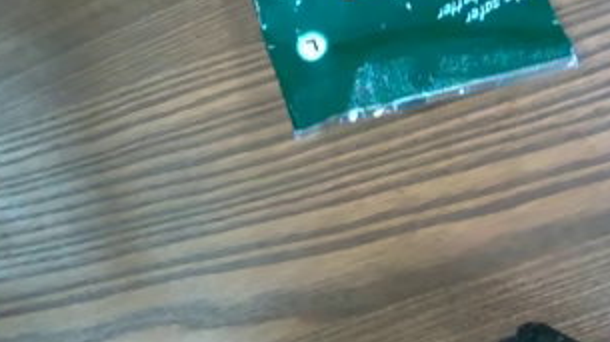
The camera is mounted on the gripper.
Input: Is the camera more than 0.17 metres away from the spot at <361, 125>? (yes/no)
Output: yes
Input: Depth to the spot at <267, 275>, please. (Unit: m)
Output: 0.331
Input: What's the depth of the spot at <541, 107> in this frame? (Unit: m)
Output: 0.334
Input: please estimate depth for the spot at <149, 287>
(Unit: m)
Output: 0.331
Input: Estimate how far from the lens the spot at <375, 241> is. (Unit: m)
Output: 0.331
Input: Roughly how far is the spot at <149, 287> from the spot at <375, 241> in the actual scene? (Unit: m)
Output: 0.116
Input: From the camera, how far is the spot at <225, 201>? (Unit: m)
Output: 0.333
